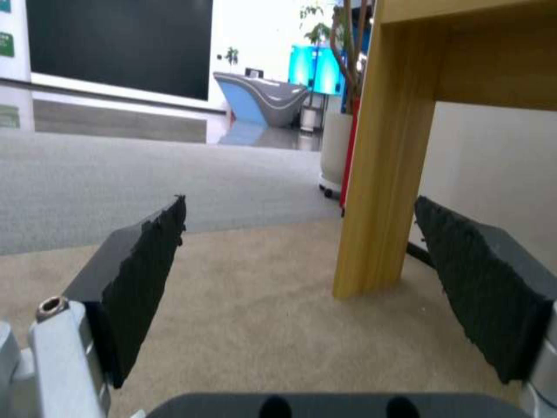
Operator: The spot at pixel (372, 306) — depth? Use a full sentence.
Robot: In this image, the depth of the spot at pixel (372, 306) is roughly 976 mm.
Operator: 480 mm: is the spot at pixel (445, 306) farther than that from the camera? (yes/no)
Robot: Yes.
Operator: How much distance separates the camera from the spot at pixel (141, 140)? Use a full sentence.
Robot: The photo places the spot at pixel (141, 140) at a depth of 2922 mm.
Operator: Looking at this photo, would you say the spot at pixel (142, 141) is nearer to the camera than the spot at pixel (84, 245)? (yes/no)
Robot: No.
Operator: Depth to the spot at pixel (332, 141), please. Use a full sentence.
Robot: The estimated depth of the spot at pixel (332, 141) from the camera is 2079 mm.
